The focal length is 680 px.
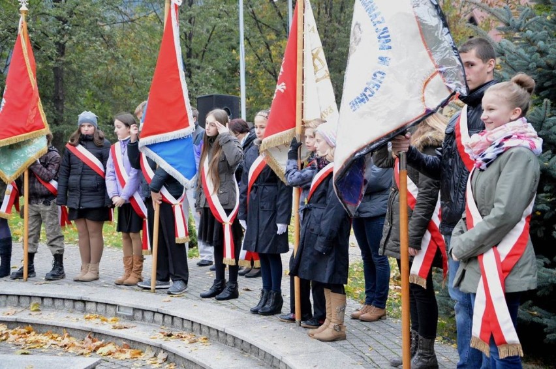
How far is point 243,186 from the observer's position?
7.24 metres

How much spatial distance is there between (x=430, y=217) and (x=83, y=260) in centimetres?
560

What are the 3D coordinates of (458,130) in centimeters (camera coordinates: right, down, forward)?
(114, -34, 430)

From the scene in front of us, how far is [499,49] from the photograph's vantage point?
5.16 metres

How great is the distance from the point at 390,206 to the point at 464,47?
4.73 ft

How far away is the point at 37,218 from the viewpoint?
9.10m

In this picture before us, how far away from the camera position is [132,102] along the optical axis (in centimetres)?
3002

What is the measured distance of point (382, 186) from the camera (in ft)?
21.8

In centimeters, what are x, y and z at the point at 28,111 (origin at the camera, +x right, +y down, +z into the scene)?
(-335, -98, 912)

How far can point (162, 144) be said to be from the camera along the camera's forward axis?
26.2ft

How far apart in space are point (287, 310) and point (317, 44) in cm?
280

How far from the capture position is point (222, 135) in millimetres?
7621

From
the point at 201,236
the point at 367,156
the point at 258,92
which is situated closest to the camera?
the point at 367,156

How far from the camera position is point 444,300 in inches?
218

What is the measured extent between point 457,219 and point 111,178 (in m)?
5.34

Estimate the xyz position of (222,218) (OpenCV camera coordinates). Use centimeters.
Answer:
(-63, 39, 777)

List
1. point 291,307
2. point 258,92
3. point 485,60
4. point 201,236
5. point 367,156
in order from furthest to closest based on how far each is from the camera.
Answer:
point 258,92 → point 201,236 → point 291,307 → point 367,156 → point 485,60

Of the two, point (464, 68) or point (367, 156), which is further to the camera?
point (367, 156)

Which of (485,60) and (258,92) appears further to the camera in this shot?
(258,92)

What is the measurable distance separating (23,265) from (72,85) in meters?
20.2

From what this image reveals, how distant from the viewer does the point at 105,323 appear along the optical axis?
7445 mm

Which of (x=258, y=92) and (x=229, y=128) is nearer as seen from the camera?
(x=229, y=128)

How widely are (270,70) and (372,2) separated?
94.2ft
